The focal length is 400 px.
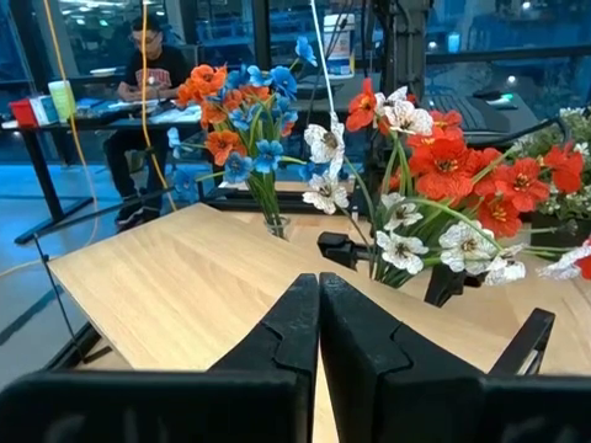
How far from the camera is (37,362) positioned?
5.094 ft

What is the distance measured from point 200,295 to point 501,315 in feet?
1.310

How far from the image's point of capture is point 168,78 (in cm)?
264.5

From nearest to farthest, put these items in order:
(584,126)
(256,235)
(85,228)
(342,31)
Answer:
(256,235) < (584,126) < (342,31) < (85,228)

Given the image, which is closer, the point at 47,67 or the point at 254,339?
the point at 254,339

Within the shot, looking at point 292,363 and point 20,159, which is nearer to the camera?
point 292,363

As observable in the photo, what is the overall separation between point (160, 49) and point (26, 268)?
1.676 meters

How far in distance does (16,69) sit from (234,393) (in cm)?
432.8

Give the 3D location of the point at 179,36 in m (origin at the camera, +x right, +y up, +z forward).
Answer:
(-0.984, 1.564, 3.303)

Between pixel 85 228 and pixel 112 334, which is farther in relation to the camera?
pixel 85 228

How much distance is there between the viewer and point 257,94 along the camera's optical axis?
0.427 meters

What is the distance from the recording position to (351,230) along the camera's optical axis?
2.482 feet

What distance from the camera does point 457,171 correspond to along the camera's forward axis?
32.7 cm

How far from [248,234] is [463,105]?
3.492 feet

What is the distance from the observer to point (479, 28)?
3.066 m

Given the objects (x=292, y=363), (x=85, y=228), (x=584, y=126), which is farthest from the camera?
(x=85, y=228)

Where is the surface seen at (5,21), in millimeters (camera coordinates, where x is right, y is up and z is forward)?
(-2452, 1694, 3201)

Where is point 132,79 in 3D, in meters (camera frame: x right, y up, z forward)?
(-1.158, 1.009, 2.753)

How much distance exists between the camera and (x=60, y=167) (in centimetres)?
357.0

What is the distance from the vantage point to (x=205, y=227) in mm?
459

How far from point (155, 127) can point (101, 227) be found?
1.069 meters

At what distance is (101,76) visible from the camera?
11.021 ft

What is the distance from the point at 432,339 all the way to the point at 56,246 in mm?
2676
